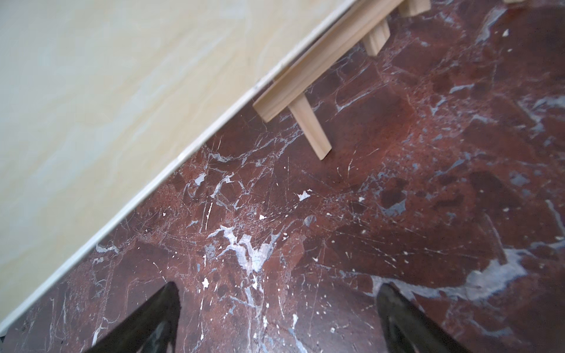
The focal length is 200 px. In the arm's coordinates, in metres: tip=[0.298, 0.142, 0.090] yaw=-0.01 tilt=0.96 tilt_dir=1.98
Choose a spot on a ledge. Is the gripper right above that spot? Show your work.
Ledge: pixel (318, 63)
Where the gripper would land: (327, 280)
Gap right in the image ≈ 0.031 m (as if seen from straight overhead; perspective puts the point's pixel left of the landing spot)
Gap up in the image ≈ 0.116 m
Image right, in the arm's axes = (cos(yaw), sin(yaw)) = (cos(-0.01), sin(-0.01)) = (1.000, -0.010)
Image up, in the arm's axes = (-sin(yaw), cos(yaw)) = (0.010, 1.000)
Move = gap right × image right + gap up × image up = 0.031 × (1.000, -0.010) + 0.116 × (0.010, 1.000) = (0.032, 0.116) m
New position = tip + move = (0.298, 0.142) + (0.032, 0.116) = (0.330, 0.258) m
Distance to move = √(0.032² + 0.116²) = 0.120 m
Lined up (within 0.02 m)? 0.120 ≥ 0.02, so no
